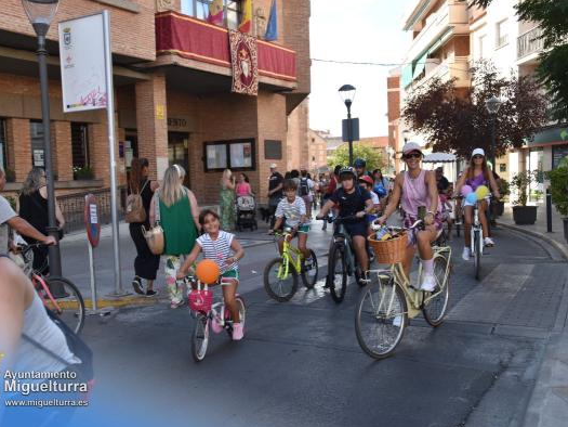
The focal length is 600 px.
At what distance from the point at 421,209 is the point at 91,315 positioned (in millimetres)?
4114

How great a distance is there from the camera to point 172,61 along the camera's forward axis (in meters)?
16.9

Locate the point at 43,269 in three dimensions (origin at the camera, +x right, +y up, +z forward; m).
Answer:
(-3.11, -0.72, 7.68)

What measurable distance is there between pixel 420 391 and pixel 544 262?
6886 mm

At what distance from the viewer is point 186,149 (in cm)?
2338

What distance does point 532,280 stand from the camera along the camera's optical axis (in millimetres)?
8754

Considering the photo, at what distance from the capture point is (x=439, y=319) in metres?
6.31

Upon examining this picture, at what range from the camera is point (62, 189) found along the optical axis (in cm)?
1722

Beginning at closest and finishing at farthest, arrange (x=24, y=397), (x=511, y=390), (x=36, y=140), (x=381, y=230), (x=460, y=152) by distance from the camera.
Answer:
(x=24, y=397) → (x=511, y=390) → (x=381, y=230) → (x=36, y=140) → (x=460, y=152)

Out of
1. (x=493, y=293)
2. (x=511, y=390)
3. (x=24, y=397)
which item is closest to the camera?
(x=24, y=397)

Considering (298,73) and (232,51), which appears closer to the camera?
(232,51)

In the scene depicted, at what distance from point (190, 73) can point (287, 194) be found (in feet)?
37.9

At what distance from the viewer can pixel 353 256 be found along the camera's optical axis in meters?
7.96

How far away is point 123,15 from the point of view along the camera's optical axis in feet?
51.0

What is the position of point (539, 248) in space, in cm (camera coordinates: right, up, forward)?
(528, -73, 1248)

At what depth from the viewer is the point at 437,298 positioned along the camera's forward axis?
20.8ft

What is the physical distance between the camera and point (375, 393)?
443cm

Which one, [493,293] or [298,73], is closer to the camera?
[493,293]

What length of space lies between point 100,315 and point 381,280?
3.69m

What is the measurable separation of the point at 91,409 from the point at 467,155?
70.0 ft

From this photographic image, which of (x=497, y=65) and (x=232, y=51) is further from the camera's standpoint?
(x=497, y=65)

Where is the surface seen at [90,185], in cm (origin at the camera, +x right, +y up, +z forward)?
(-593, 84, 1817)

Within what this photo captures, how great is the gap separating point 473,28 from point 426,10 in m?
13.2
